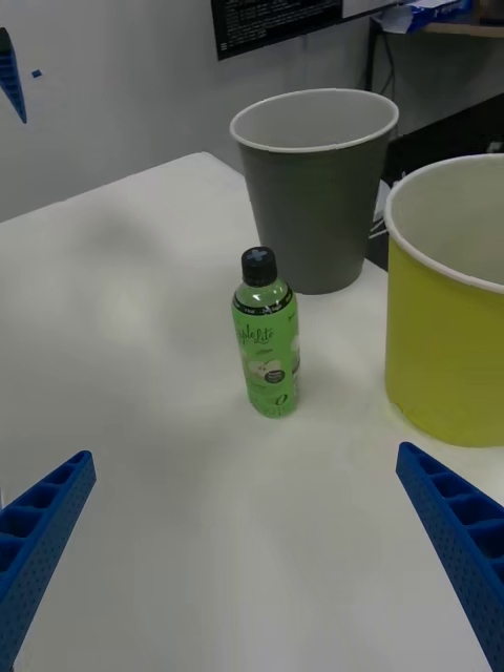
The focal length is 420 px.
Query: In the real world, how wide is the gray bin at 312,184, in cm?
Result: 17.3 cm.
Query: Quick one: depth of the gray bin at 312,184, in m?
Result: 0.479 m.
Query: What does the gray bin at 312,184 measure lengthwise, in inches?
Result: 10.9 in.
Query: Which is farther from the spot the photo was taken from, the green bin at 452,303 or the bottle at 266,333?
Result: The bottle.
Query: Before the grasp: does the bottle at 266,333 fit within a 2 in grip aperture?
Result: No.
